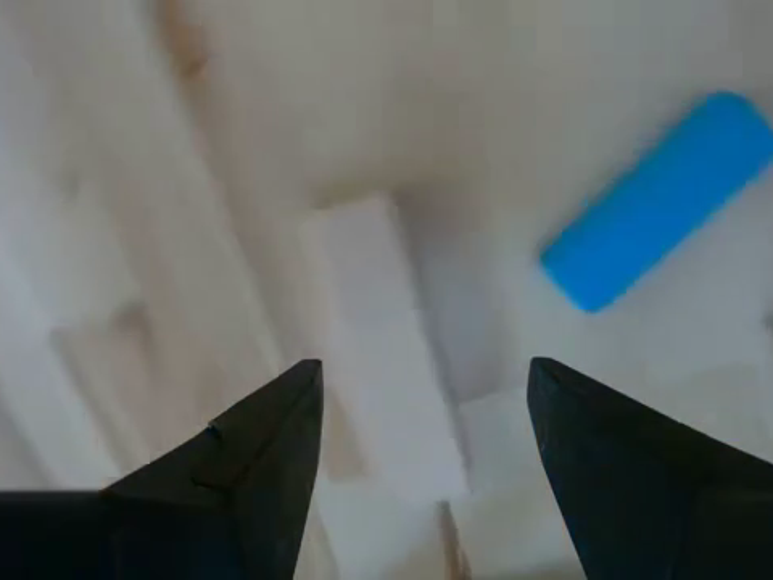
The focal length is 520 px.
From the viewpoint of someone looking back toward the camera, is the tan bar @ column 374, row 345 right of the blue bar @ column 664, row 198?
yes
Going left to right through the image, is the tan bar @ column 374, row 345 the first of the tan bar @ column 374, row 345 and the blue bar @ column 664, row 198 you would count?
yes
